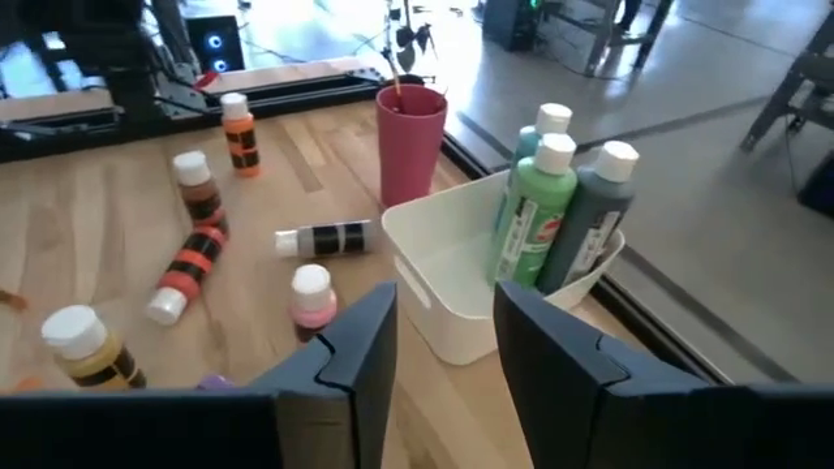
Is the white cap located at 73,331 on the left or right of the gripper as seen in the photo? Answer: Left
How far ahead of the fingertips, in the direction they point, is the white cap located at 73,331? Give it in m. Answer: 0.12 m
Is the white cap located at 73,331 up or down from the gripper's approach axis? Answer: Down
